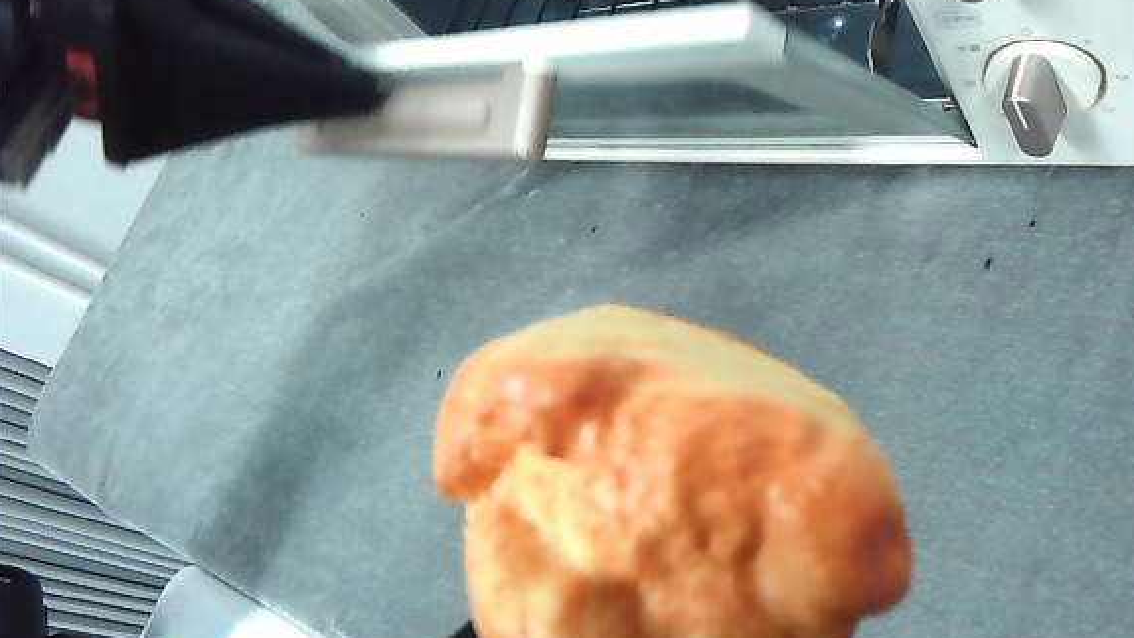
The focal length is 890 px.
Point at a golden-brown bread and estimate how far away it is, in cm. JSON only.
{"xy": [668, 559], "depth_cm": 7.8}
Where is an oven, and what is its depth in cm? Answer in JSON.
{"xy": [1119, 26], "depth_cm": 25.7}
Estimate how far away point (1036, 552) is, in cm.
31.0
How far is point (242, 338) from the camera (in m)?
0.651
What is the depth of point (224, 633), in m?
0.532
